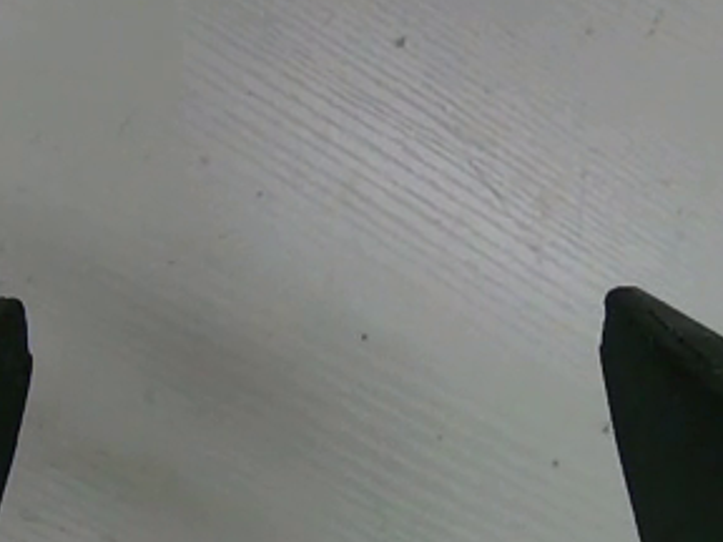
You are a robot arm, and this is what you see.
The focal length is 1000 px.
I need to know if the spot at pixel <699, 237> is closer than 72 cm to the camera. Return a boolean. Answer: true
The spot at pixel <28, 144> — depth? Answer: 26.6 cm, roughly.
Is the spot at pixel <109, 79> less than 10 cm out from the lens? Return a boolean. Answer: false
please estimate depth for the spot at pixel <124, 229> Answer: 27.0 cm.
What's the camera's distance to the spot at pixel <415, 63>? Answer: Roughly 27.9 cm from the viewpoint.
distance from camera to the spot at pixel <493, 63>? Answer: Roughly 28.1 cm.
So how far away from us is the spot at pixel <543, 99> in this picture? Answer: The camera is 28.4 cm from the spot at pixel <543, 99>.
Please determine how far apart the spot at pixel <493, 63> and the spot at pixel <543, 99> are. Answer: Roughly 1.8 cm in a straight line.
